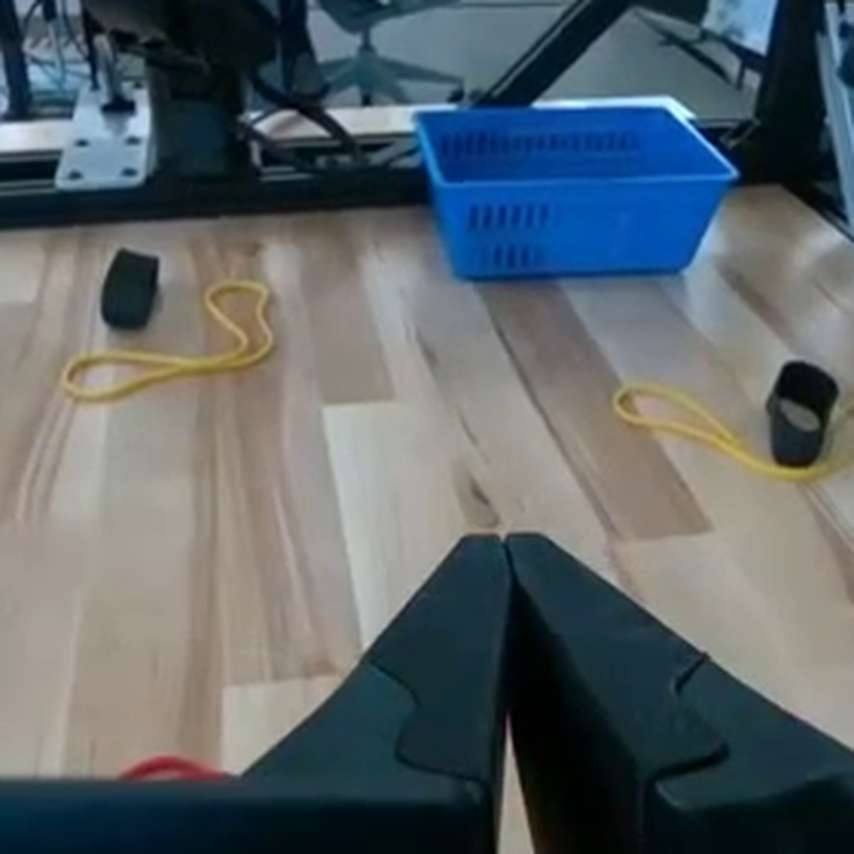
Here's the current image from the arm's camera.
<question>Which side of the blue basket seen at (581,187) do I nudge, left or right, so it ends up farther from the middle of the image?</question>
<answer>Left</answer>
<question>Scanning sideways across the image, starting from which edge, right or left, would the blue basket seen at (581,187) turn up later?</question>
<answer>Left</answer>
